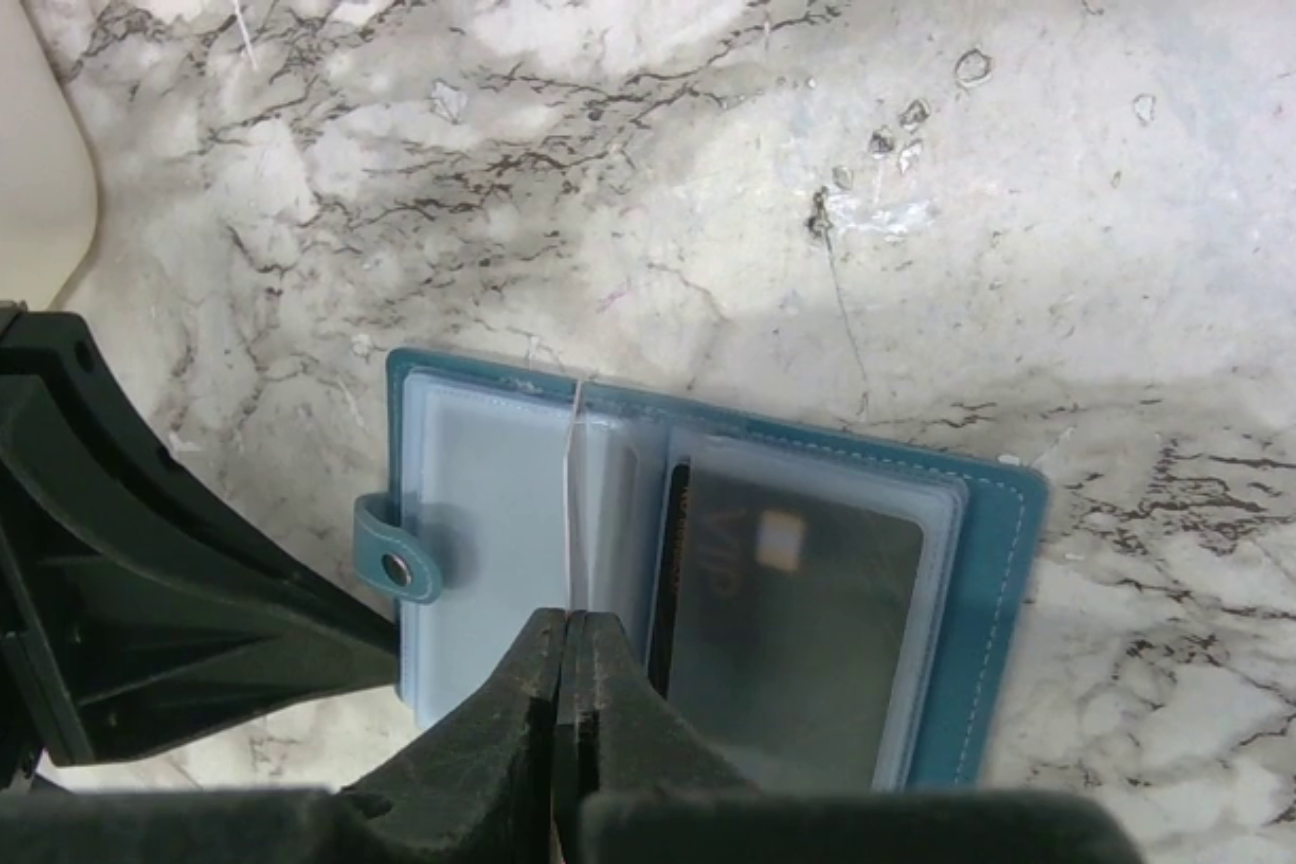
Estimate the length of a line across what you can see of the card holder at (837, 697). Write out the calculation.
Physical size ~ 15.1 cm
Opposite edges: (357, 523), (1005, 651)
Size in the image = sqrt((1005 - 357)**2 + (651 - 523)**2) = 661 px
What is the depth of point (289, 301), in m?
0.26
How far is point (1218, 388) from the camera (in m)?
0.15
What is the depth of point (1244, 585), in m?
0.15
